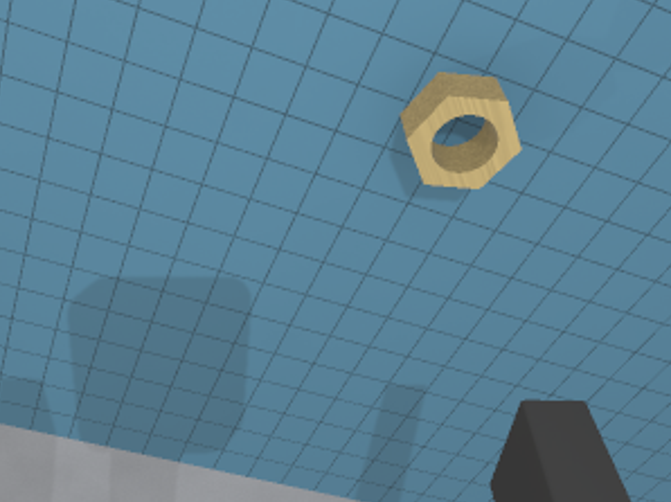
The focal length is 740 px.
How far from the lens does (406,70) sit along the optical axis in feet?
0.469

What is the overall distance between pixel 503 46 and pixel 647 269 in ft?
0.230

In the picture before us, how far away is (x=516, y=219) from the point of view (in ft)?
0.549

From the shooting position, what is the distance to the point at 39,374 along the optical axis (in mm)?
189

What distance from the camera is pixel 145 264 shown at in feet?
0.552

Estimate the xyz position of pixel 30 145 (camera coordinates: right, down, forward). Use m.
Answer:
(-0.063, -0.022, 0.147)

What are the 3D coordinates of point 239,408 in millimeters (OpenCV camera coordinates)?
(-27, 44, 202)

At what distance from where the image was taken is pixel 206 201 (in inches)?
6.24

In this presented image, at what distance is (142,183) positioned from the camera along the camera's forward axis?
15.5 cm

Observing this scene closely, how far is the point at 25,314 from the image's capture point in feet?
0.576

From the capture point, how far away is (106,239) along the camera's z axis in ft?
0.535

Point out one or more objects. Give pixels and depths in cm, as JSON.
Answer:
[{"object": "nut", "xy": [473, 151], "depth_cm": 15.0}]
